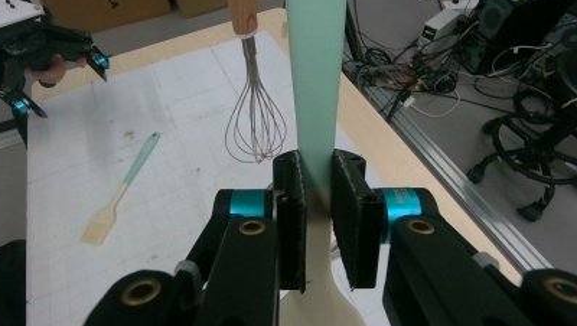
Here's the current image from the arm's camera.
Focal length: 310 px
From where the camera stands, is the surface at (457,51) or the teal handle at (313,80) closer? teal handle at (313,80)
